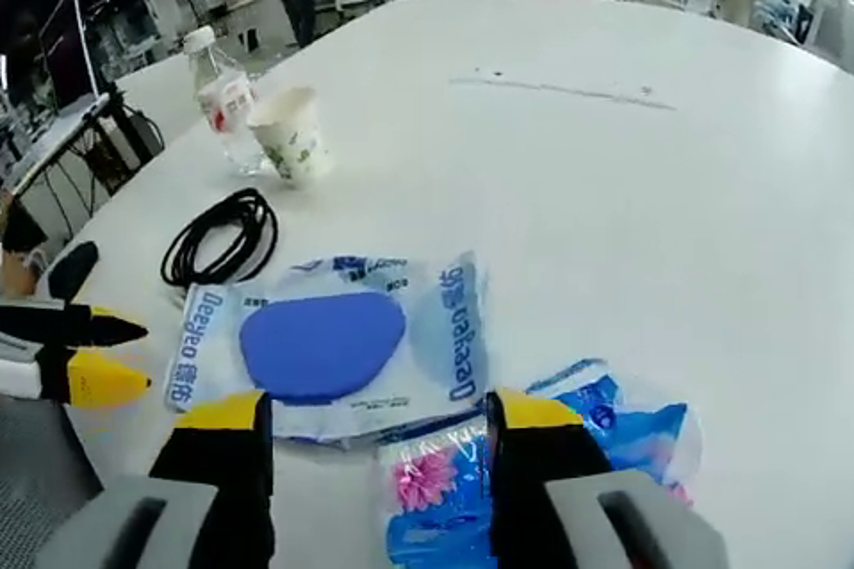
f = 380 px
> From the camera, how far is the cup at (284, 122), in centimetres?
It's about 30.8 centimetres away.
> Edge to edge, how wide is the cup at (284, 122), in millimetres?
About 55 millimetres across.
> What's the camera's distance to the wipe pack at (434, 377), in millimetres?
Somewhere near 184 millimetres.
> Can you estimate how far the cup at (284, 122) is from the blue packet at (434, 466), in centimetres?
My estimate is 27.9 centimetres.
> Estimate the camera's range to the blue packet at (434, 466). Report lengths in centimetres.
Looks like 15.1 centimetres.
